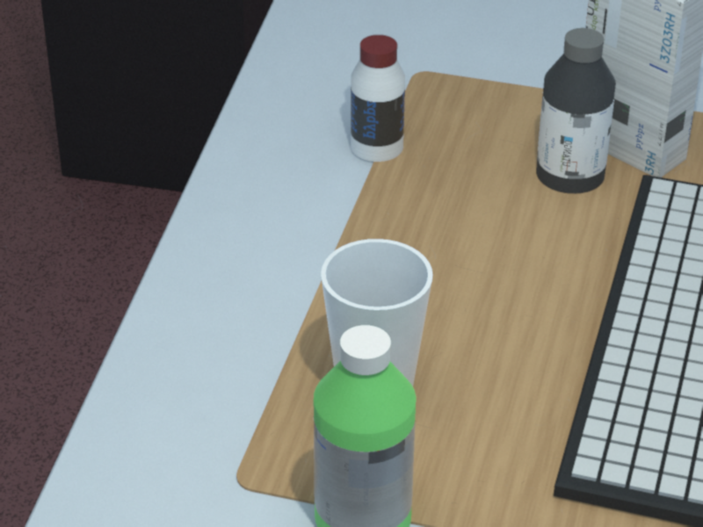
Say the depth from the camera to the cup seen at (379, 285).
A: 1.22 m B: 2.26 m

A

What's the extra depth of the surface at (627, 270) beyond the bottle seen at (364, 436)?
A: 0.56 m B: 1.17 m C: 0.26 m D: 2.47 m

C

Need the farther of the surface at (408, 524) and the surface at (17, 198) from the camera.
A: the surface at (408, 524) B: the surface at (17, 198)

B

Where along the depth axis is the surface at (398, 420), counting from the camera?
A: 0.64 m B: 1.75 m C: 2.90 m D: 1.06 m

D

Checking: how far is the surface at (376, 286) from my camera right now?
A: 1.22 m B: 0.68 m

A

